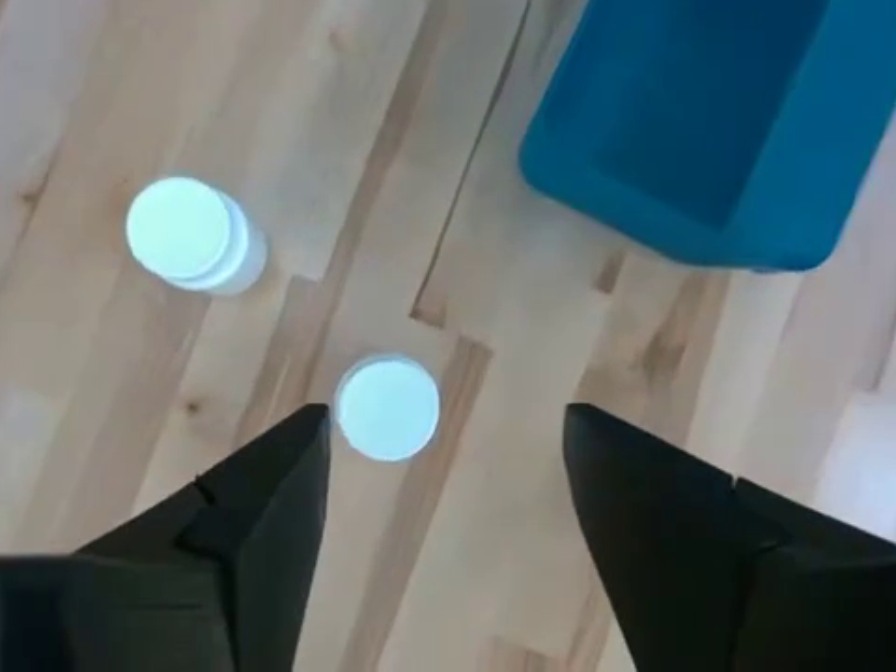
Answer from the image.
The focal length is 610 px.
> need width of the white cap @ column 176, row 223
[mm]
about 35 mm
> Estimate the camera's range to the white cap @ column 176, row 223. [mm]
about 208 mm
